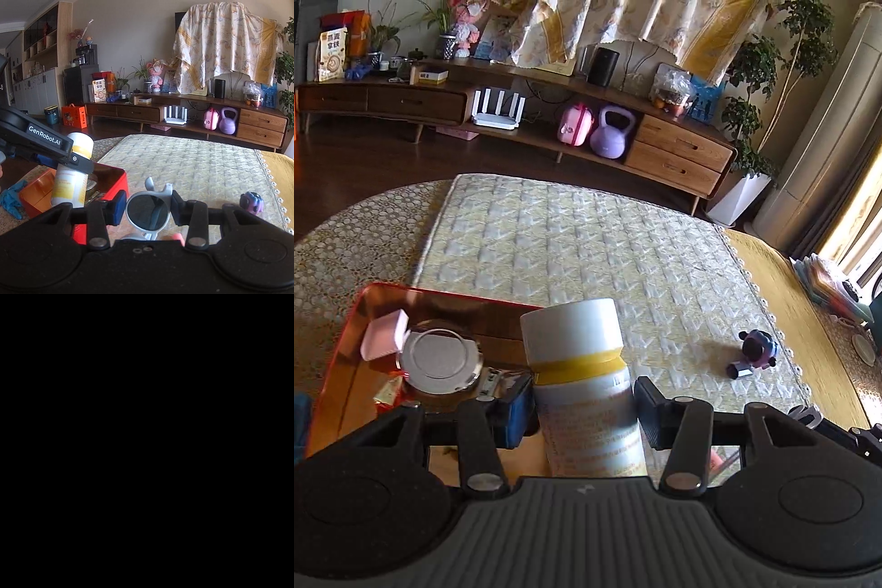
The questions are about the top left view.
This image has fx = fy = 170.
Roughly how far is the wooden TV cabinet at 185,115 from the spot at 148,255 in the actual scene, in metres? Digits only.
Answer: 1.84
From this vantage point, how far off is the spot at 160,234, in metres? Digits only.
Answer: 0.27
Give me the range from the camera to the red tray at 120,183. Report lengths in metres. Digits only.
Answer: 0.32
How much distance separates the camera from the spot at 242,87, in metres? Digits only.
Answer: 1.56
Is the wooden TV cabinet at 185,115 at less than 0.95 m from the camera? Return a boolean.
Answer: false
